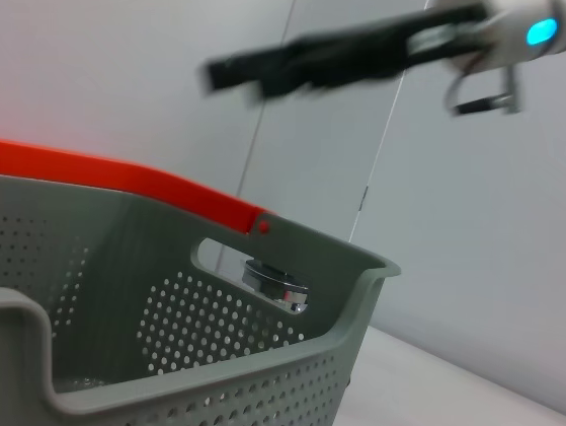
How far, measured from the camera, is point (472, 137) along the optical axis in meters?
0.933

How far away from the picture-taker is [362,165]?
96.0 centimetres

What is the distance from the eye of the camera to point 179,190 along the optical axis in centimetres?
50.6

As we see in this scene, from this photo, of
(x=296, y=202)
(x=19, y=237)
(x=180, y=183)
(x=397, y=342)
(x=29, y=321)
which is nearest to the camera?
(x=29, y=321)

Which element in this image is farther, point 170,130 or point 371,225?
point 371,225

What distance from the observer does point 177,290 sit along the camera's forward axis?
50.2 cm

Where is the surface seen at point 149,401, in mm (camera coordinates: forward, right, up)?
(220, -47, -67)

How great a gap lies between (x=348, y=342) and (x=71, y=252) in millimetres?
242

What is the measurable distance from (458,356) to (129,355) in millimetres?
571

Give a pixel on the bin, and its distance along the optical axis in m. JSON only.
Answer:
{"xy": [210, 367], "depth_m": 0.242}

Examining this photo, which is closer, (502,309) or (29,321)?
(29,321)

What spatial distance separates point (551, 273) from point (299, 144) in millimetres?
400

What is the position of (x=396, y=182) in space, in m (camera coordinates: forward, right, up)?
(0.989, 0.181, 0.050)

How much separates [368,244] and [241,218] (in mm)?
555

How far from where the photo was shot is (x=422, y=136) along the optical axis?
97.2 centimetres

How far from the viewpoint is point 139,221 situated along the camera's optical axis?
0.510 m

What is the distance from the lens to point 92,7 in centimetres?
45.4

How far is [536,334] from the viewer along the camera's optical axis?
872 mm
